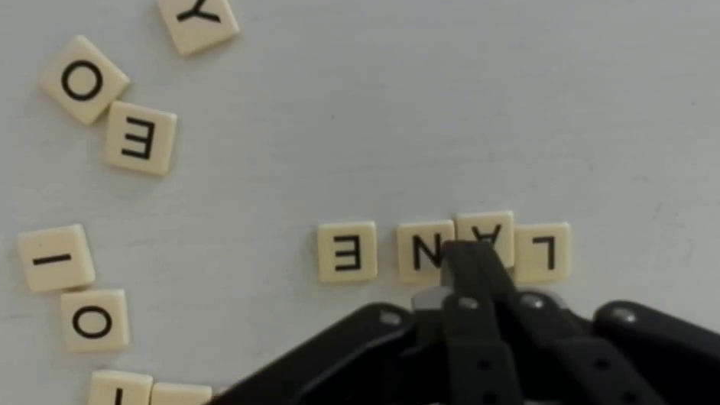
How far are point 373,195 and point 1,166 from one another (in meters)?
0.11

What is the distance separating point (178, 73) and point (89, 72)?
0.02 meters

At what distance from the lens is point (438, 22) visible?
0.565 ft

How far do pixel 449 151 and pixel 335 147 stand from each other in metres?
0.04

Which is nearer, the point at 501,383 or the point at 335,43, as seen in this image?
the point at 501,383

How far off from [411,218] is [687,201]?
0.10 meters

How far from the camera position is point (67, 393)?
0.596 feet

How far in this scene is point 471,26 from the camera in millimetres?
173

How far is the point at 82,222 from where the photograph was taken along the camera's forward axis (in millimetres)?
173

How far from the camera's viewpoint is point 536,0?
6.83 inches

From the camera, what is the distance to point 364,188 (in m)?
0.18

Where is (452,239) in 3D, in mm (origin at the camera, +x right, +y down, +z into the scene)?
(30, 12, 181)

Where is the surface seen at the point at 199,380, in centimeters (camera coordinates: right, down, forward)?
(-5.2, 5.9, 18.5)

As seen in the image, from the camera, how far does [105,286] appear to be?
0.18 metres

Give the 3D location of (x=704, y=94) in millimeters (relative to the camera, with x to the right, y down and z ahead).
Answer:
(113, -36, 183)

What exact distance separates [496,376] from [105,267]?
13.1 centimetres

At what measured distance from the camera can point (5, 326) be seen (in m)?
0.18

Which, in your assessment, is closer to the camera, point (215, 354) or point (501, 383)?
point (501, 383)

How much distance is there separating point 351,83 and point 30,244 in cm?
10.9

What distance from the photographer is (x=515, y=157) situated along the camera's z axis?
18.1 centimetres
